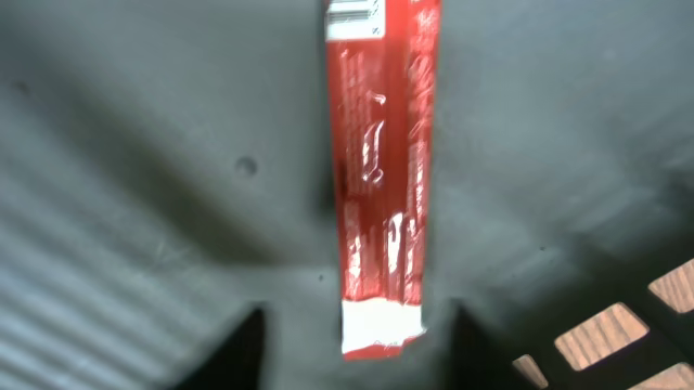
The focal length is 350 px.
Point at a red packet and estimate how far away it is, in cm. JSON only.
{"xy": [382, 31], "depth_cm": 9.0}
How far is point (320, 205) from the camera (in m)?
0.12
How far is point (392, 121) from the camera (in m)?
0.10
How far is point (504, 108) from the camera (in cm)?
10.6
